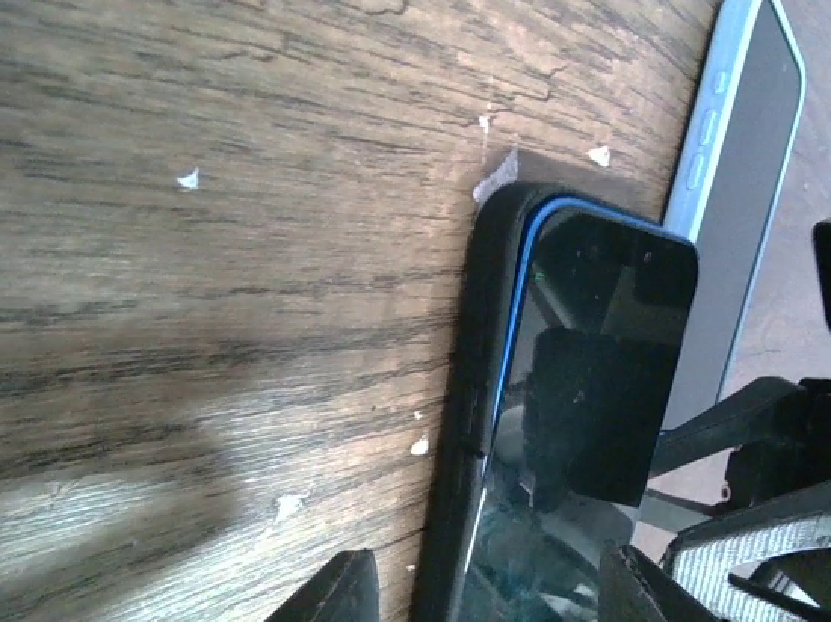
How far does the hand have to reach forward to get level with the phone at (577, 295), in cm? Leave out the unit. 5.7
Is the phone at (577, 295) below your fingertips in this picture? no
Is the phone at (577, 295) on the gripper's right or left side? right
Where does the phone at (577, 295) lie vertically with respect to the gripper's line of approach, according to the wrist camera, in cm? up: 3.0
